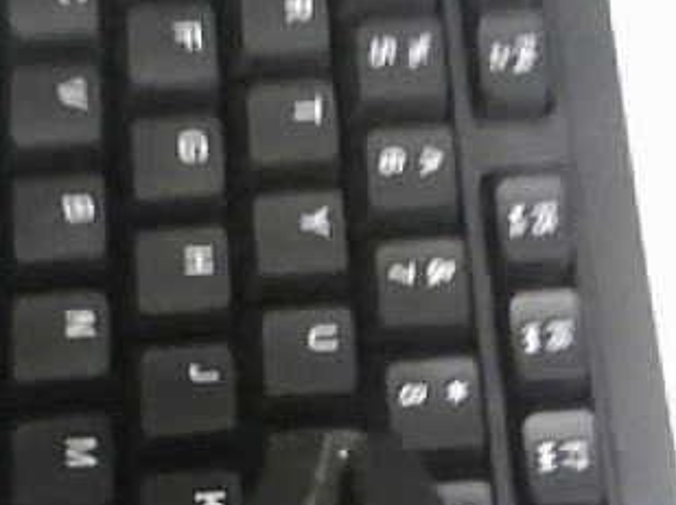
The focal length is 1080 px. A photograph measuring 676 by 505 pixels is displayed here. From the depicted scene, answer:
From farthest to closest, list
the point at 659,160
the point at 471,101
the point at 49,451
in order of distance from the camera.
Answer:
the point at 659,160
the point at 471,101
the point at 49,451

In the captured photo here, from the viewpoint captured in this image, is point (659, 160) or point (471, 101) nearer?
point (471, 101)

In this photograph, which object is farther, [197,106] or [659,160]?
[659,160]

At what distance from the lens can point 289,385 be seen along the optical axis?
167mm

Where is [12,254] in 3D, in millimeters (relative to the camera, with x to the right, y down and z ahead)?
(-51, 0, 169)

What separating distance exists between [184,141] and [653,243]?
3.45 inches

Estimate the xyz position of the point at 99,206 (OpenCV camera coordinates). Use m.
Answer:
(-0.038, -0.007, 0.172)

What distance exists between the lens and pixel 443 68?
0.596ft

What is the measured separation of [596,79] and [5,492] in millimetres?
117

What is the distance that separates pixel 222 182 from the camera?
0.573 feet

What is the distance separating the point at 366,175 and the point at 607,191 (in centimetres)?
4.1

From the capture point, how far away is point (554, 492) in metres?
0.17

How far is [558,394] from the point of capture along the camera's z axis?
17.0cm

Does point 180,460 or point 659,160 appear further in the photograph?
point 659,160

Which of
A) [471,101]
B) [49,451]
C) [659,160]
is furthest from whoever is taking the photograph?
[659,160]

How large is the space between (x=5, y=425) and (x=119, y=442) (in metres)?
0.02

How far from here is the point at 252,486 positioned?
0.537ft

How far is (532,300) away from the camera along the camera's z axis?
17.1cm

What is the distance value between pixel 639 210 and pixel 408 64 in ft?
0.15

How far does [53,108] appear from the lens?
0.17 m

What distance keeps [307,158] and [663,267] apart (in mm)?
71

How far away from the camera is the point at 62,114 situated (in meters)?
0.17

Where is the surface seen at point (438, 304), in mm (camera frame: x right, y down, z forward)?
(16, 8, 171)
